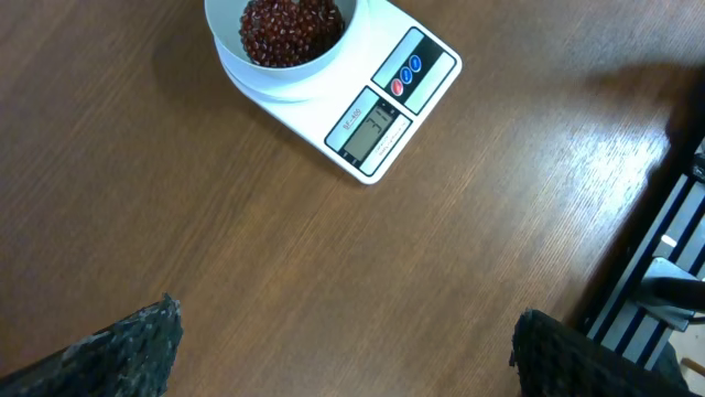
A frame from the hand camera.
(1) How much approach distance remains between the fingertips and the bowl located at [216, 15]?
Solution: roughly 9.9 in
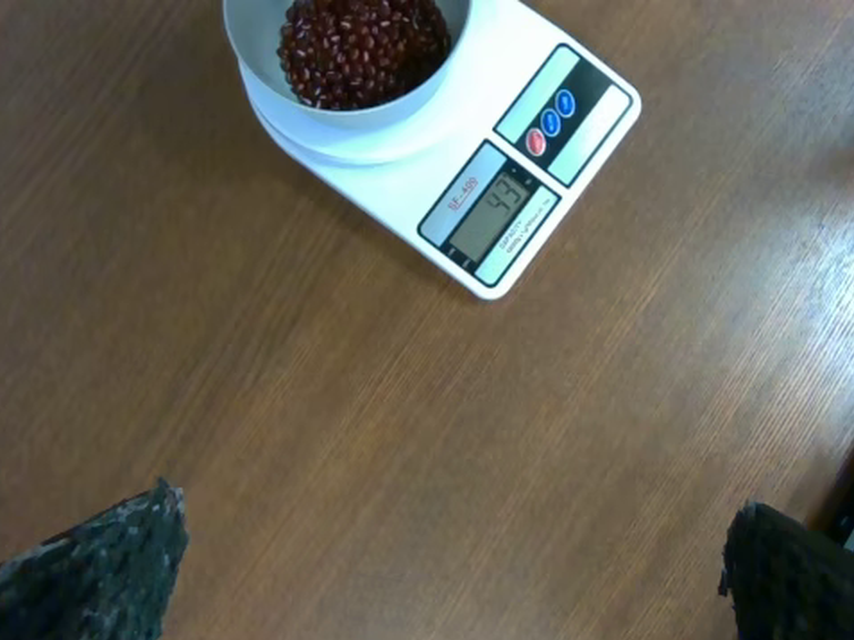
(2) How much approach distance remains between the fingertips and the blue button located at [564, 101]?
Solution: roughly 11.4 in
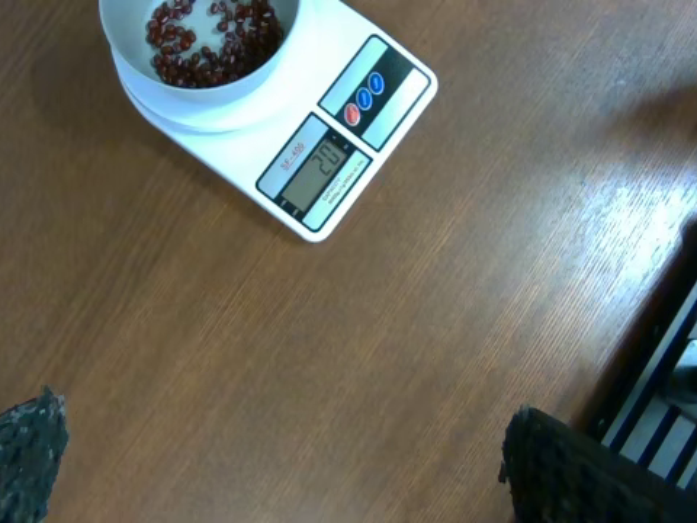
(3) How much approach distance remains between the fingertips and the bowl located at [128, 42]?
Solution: roughly 10.1 in
